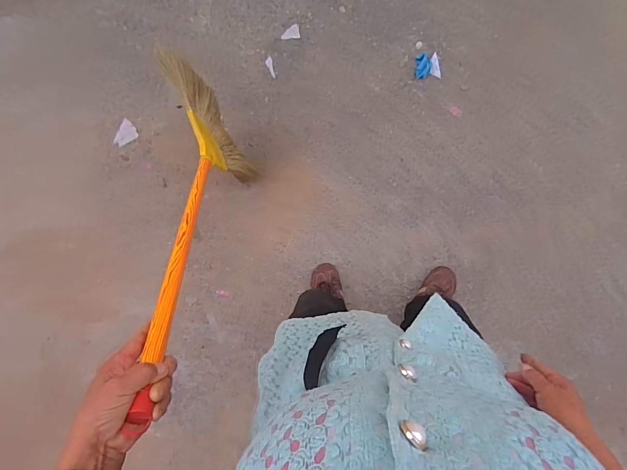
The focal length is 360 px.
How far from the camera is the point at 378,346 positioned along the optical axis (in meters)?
0.453

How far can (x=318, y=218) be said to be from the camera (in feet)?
3.992

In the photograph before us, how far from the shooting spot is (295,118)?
1.195 meters

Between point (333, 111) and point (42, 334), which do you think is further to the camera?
point (42, 334)

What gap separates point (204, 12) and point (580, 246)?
4.776ft

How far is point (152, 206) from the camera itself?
124.6 cm

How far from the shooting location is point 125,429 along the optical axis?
35.7 cm

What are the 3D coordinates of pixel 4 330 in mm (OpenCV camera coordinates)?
(-1141, 352, 1324)

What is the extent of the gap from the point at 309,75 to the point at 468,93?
1.705ft

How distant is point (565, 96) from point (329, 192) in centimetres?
80.8

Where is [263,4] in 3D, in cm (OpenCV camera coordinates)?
(-16.4, -74.9, 116.7)

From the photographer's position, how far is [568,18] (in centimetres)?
113.6

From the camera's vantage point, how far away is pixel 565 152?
1.154 metres

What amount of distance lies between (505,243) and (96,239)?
4.633 feet

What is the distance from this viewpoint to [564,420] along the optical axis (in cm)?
42.8

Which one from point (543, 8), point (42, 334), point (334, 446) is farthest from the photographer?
point (42, 334)

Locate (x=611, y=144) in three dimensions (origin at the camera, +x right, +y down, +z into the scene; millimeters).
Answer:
(965, -294, 1161)

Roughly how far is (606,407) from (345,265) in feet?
3.293

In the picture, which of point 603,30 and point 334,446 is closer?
point 334,446

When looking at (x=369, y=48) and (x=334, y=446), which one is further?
(x=369, y=48)

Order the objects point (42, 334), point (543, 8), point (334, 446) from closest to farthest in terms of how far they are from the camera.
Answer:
1. point (334, 446)
2. point (543, 8)
3. point (42, 334)

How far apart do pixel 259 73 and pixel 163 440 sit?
51.16 inches

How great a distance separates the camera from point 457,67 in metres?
1.147
